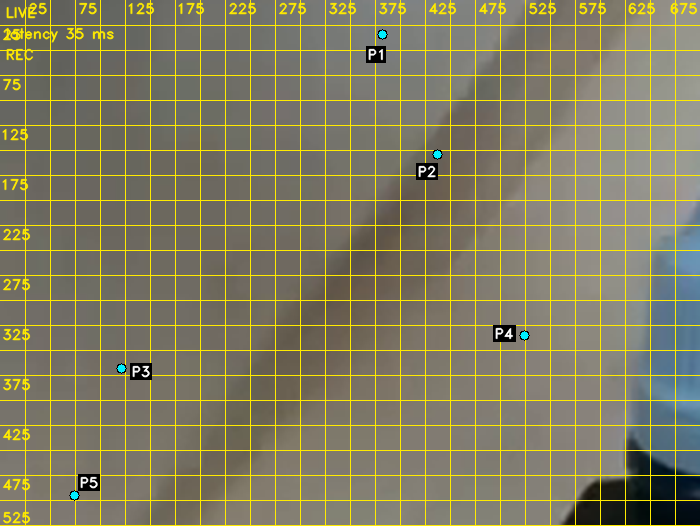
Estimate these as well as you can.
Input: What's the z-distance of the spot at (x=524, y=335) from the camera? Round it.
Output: 13 centimeters
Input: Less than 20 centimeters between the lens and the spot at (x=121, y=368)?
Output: yep
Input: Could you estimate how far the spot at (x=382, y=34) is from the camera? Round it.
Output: 13 centimeters
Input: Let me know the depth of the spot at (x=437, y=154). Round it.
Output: 13 centimeters
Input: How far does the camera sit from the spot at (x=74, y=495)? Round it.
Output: 13 centimeters
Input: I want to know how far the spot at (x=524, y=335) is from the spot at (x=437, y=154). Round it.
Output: 2 centimeters
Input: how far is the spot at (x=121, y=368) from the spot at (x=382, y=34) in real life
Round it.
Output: 4 centimeters
